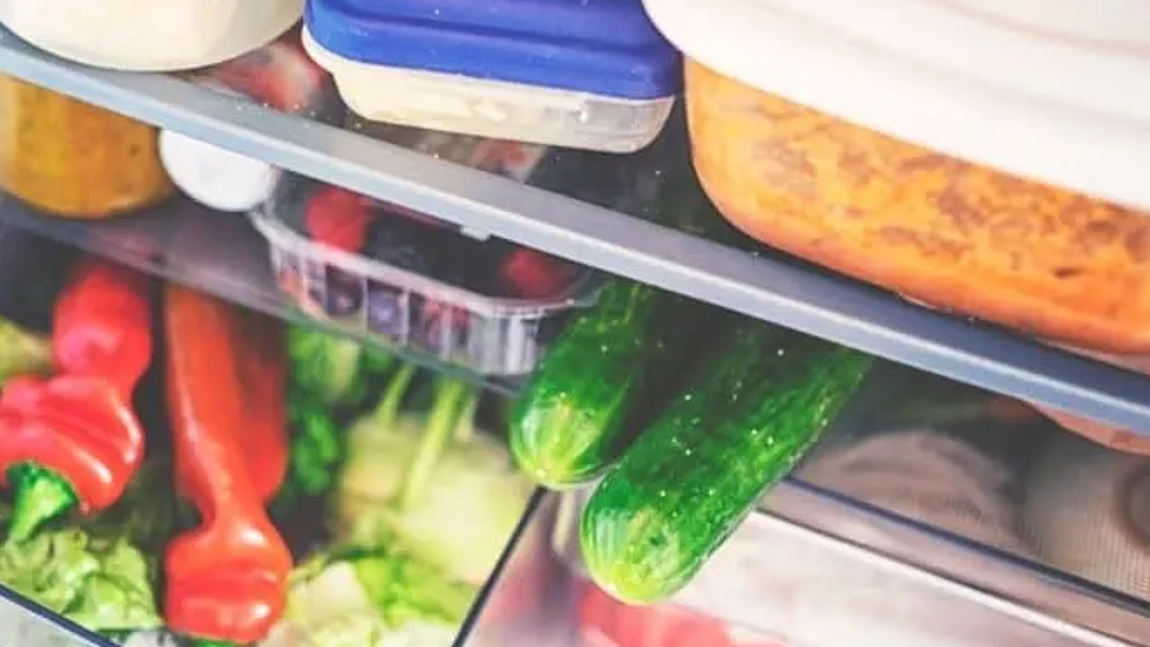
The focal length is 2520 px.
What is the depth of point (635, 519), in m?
0.880
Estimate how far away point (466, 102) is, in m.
0.867
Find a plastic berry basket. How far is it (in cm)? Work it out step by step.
Location: (409, 292)
Edges: (253, 221), (558, 329)
Span in pixels = √((558 - 253)² + (329 - 221)²) = 324 px
Real span ≈ 12.9 cm
Distance = focal length · real span / span in pixels = 2520 · 12.9 / 324 = 100.3 cm
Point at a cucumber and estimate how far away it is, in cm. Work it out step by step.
Location: (713, 459)
Edges: (598, 581), (822, 341)
Span in pixels = √((822 - 598)² + (581 - 341)²) = 328 px
Real span ≈ 11.7 cm
Distance = focal length · real span / span in pixels = 2520 · 11.7 / 328 = 89.9 cm
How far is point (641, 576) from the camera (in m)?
0.882
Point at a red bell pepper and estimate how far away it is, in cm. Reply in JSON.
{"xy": [224, 475], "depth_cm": 101.9}
